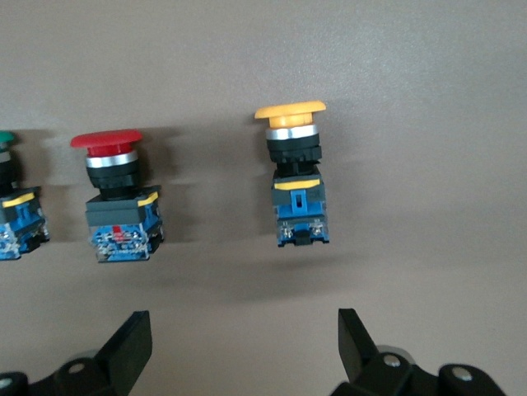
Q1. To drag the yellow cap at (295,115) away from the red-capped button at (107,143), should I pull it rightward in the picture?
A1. Yes.

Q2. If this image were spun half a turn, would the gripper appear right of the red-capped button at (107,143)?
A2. No.

